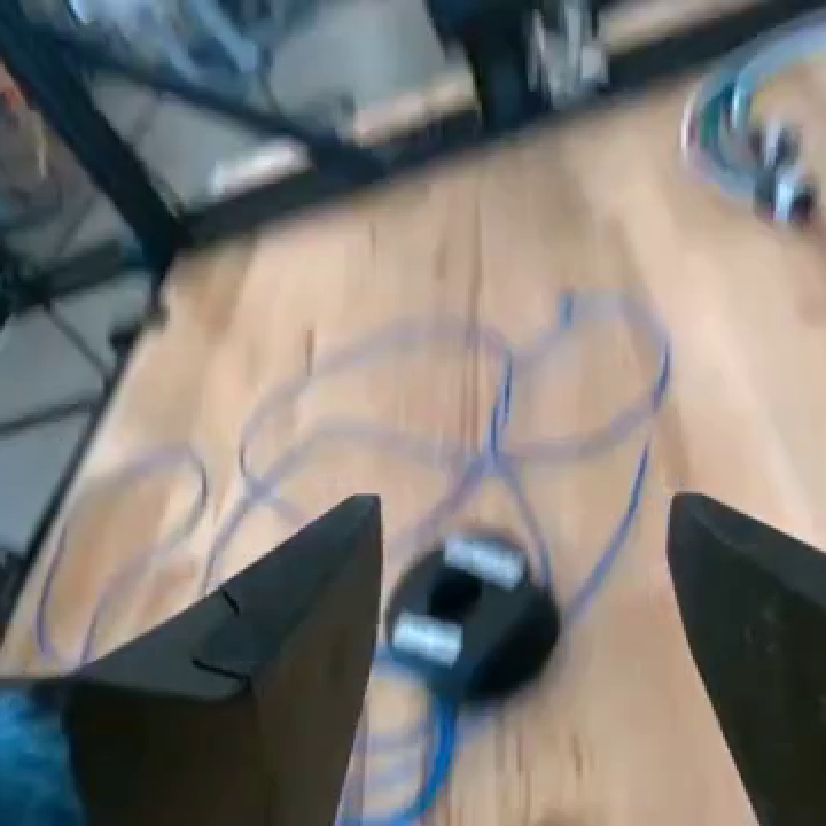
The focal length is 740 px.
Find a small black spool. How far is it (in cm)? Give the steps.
Position in the image: (471, 611)
Edges: (426, 553), (514, 690)
Apparent span = sqrt((514 - 426)**2 + (690 - 553)**2) = 163 px
Real span ~ 6.9 cm
Depth = focal length * real span / apparent span = 740 * 6.9 / 163 = 31.3 cm
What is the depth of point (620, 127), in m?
0.60
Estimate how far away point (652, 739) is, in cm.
27.9
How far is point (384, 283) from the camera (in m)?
0.57
